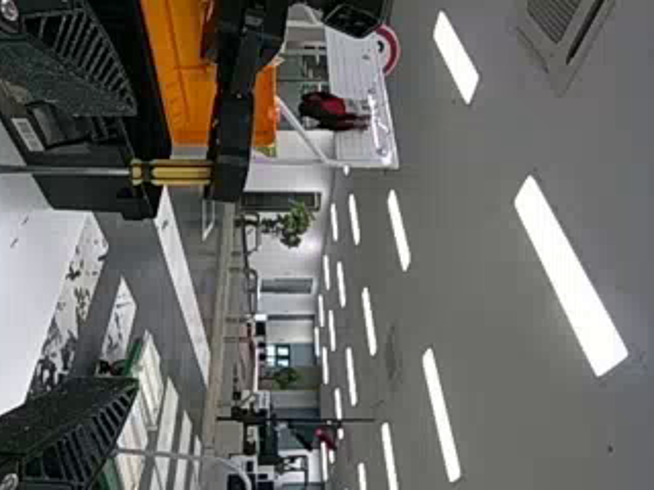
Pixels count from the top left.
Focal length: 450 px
which farther the spot at column 172, row 323 or the spot at column 634, row 172 - the spot at column 172, row 323
the spot at column 489, row 105 distance from lens - 3.70 m
the spot at column 432, row 143 depth estimate - 5.06 m
real distance the spot at column 176, row 446 to the spot at column 554, row 444 - 3.66 m
the spot at column 554, row 444 vs the spot at column 176, row 446 farther - the spot at column 176, row 446
